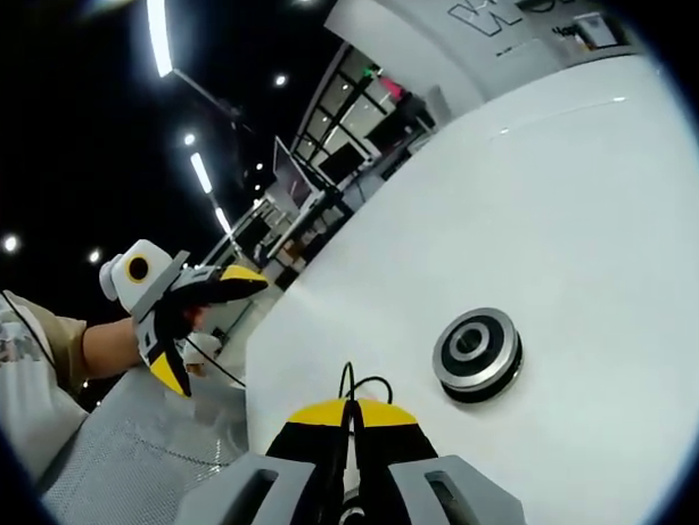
(1) distance camera the spot at pixel (x=362, y=329)
(A) 340 mm (B) 562 mm (C) 206 mm
Solution: C
(2) So how much further back is the spot at pixel (x=353, y=172) than the spot at pixel (x=409, y=248), then?
(A) 3068 mm (B) 4539 mm (C) 2074 mm
Solution: C
(3) Check if the spot at pixel (x=261, y=383) is closer to camera than the spot at pixel (x=331, y=253).
(A) No (B) Yes
Solution: B
(4) how far away is the spot at pixel (x=258, y=247) from the camera in this shot
(A) 6893 mm (B) 3163 mm
Solution: B
(5) At what distance from the camera does the spot at pixel (x=296, y=312) appear?
(A) 197 mm (B) 392 mm
Solution: B
